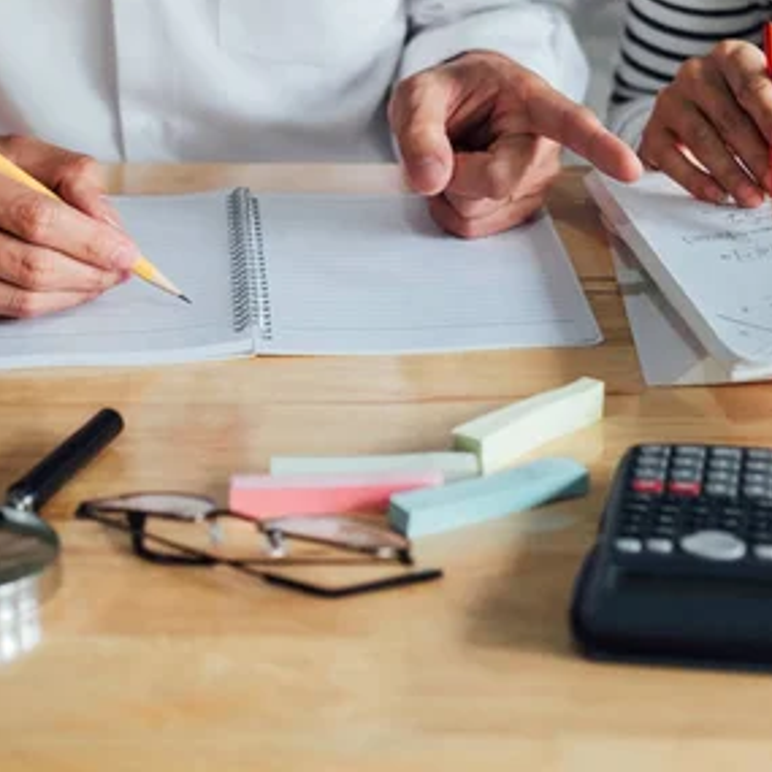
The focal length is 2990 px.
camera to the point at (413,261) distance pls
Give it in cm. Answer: It's roughly 164.1 cm from the lens.
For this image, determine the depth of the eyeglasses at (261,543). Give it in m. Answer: Its depth is about 1.310 m.
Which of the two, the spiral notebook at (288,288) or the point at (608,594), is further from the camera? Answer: The spiral notebook at (288,288).
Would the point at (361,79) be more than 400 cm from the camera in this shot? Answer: No
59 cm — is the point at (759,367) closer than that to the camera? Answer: No
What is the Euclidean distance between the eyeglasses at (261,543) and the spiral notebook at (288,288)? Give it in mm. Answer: Just about 301 mm.
